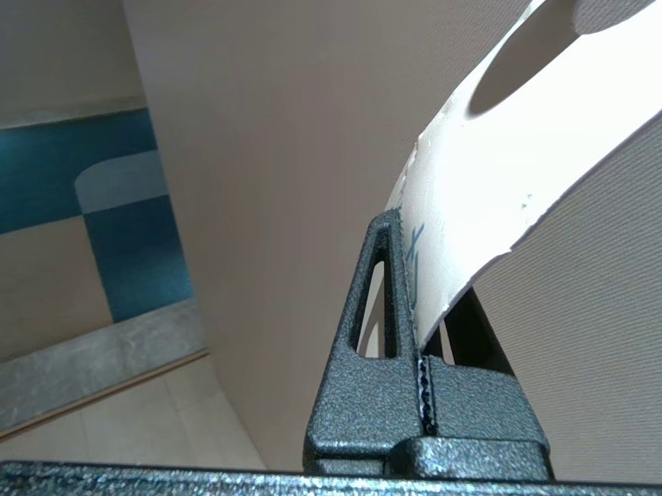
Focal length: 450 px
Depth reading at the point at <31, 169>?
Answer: roughly 211 centimetres
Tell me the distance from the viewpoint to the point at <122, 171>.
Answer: roughly 209 centimetres
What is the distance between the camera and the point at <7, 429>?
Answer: roughly 108 centimetres
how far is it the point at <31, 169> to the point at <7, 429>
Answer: roughly 143 centimetres
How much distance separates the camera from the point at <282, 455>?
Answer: roughly 80 centimetres
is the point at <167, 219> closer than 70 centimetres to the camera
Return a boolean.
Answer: false
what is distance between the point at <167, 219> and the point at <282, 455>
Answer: roughly 123 centimetres
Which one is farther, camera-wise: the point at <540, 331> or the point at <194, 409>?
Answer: the point at <194, 409>
